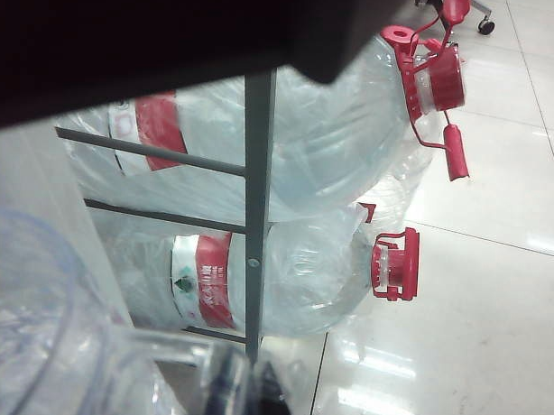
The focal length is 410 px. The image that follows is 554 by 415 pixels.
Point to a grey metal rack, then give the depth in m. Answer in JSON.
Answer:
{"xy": [259, 215], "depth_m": 0.402}

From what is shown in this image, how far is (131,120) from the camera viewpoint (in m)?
0.452

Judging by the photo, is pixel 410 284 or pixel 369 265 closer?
pixel 410 284

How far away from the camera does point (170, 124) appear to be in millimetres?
430

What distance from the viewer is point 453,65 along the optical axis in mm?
396

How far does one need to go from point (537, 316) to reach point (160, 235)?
0.824 meters

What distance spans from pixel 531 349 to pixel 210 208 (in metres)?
0.760

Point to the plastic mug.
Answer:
[54, 350]

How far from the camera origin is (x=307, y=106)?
1.250 feet

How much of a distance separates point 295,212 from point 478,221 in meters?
0.795

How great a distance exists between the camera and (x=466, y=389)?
77.4cm

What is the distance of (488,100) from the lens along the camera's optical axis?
1.453 metres

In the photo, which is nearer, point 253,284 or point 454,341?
point 253,284

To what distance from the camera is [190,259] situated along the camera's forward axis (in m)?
0.642

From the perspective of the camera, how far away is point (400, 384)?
77.6 centimetres

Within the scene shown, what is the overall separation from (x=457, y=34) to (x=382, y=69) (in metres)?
1.672

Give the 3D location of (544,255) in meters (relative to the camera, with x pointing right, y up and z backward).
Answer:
(0.661, -0.119, -1.002)

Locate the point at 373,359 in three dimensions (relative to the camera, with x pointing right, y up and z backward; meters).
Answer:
(0.189, -0.299, -0.805)
